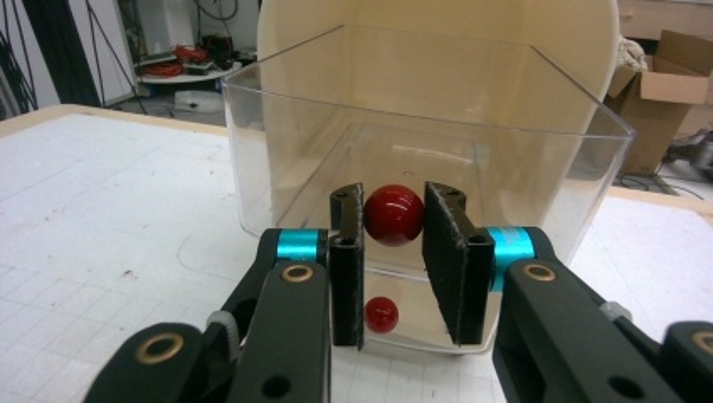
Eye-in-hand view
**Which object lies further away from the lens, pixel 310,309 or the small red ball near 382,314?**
The small red ball near 382,314

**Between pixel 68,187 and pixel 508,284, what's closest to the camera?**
Pixel 508,284

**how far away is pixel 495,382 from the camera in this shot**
Around 20.7 cm

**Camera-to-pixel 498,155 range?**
Around 11.1 cm

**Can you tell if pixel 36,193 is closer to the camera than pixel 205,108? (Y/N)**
Y

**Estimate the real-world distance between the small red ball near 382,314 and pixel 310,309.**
Around 11.7 cm

